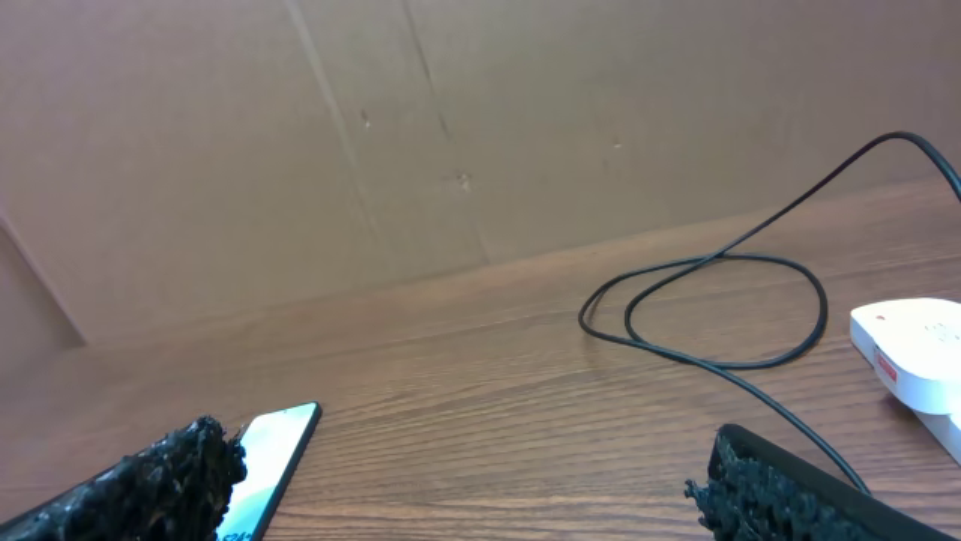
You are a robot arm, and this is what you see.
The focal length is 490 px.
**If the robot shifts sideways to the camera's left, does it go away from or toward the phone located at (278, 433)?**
toward

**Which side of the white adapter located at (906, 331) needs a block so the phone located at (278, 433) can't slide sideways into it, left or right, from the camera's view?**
left

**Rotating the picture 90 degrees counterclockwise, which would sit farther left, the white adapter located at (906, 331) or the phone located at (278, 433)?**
the white adapter

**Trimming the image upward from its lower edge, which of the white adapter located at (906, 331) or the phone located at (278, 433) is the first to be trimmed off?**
the phone

